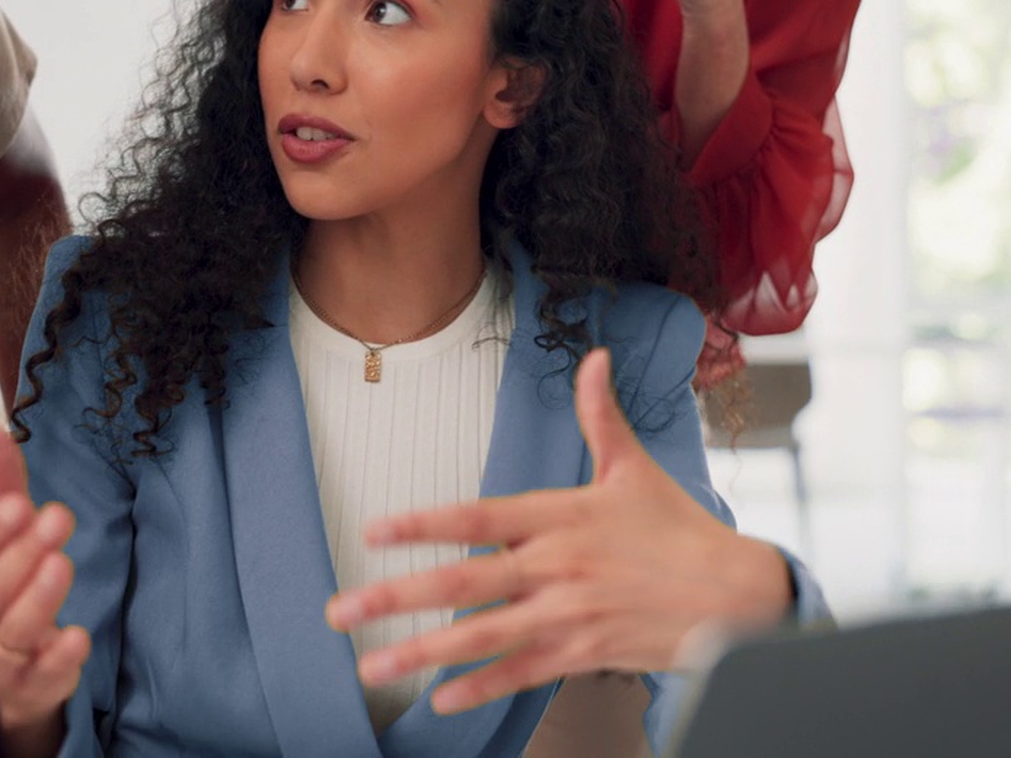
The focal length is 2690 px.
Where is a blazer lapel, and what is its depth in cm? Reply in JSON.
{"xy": [289, 550], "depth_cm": 149.6}
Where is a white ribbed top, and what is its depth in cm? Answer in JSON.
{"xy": [398, 448], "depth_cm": 156.9}
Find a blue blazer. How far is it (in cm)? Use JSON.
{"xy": [262, 537], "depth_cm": 150.3}
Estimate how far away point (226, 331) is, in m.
1.571
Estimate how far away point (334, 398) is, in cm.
158.0
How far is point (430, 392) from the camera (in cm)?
158.5
